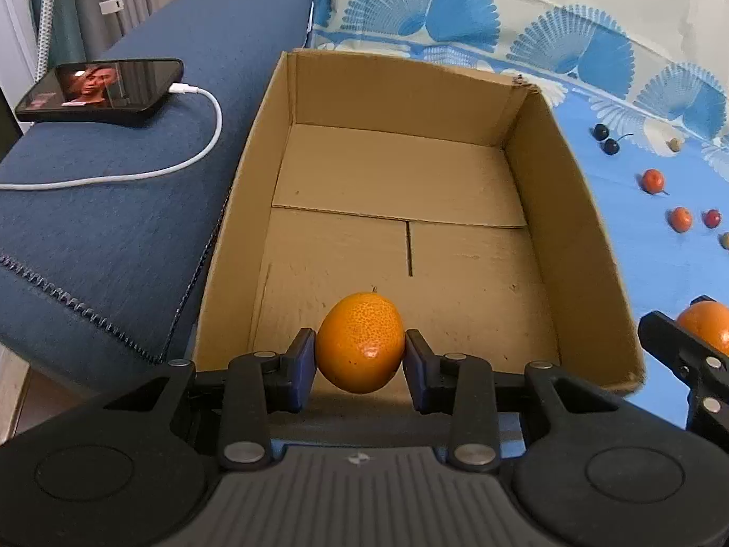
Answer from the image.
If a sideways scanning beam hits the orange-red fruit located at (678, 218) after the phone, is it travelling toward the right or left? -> Right.
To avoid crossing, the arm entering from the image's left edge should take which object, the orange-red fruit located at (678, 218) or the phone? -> The phone.
